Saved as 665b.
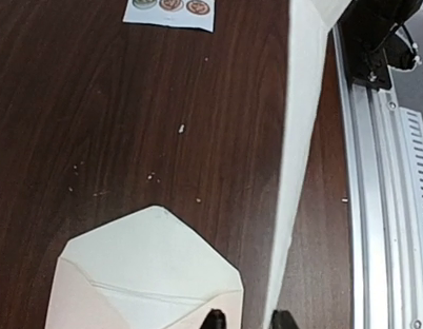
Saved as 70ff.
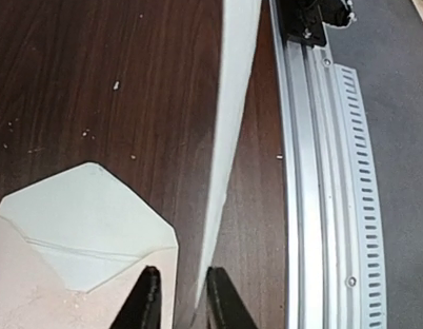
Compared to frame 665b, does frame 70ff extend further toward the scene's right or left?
right
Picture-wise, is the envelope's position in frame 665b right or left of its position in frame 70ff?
right
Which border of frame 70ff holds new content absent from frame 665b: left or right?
right
